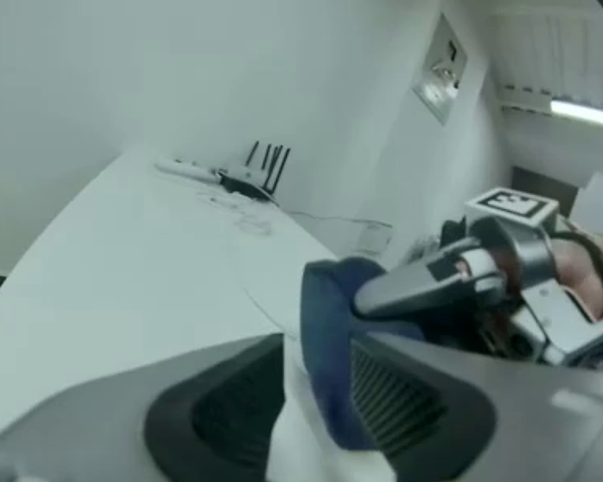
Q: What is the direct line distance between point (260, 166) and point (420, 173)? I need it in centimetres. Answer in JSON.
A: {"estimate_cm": 105.8}
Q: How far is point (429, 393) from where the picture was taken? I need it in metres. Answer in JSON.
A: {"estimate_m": 0.061}
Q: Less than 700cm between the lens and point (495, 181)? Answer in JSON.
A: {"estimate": true}
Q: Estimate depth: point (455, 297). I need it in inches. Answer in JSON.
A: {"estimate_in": 5.2}
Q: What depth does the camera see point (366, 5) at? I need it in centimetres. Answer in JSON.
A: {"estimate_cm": 93.4}
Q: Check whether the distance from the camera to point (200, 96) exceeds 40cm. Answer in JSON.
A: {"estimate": true}
